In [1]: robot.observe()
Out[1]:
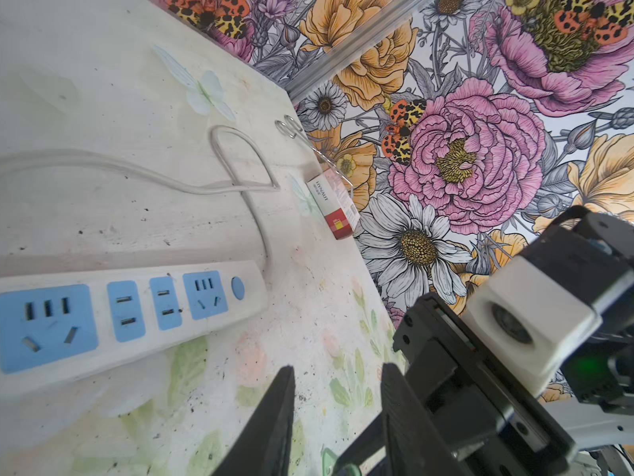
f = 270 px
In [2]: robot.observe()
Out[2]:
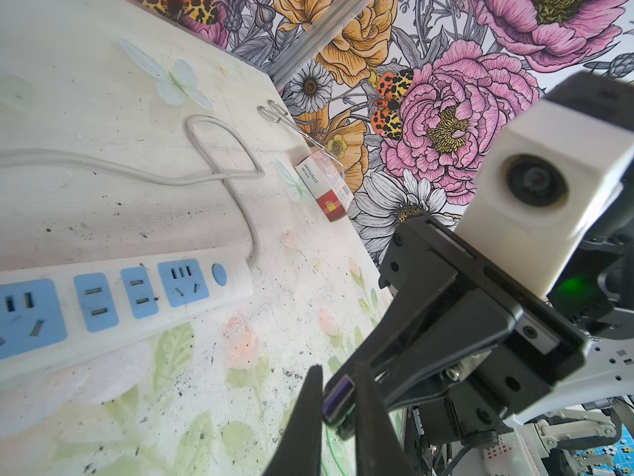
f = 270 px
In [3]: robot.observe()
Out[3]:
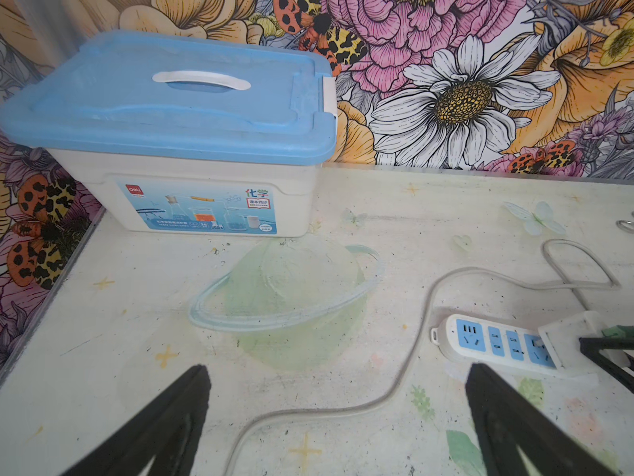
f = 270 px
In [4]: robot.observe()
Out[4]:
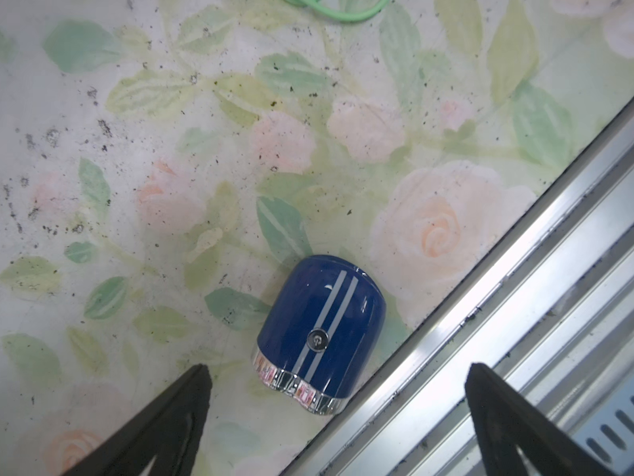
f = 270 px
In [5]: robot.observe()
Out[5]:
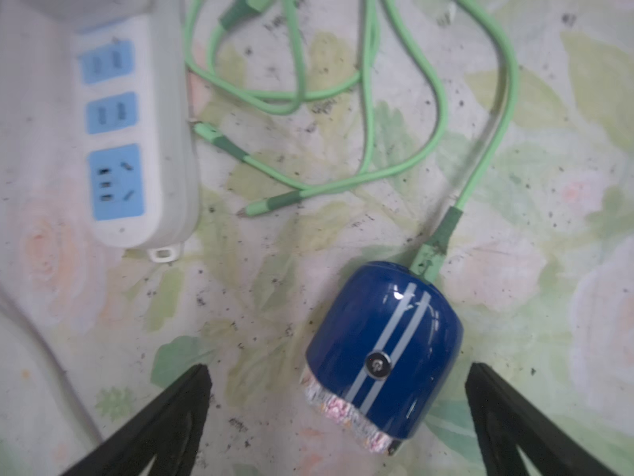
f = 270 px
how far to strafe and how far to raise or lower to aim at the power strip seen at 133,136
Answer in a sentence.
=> Aiming the tool tip at the power strip seen at 133,136 without moving forward requires 10.2 centimetres to the left and 6.7 centimetres up.
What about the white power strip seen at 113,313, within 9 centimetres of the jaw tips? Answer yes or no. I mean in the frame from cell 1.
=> No
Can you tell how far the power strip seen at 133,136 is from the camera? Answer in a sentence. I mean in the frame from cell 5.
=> The power strip seen at 133,136 has a depth from the camera of 13.1 centimetres.
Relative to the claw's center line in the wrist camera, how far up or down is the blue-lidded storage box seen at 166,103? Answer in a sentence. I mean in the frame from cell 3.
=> To line the gripper up with the blue-lidded storage box seen at 166,103 in its own frame, it must move 7.1 centimetres up.
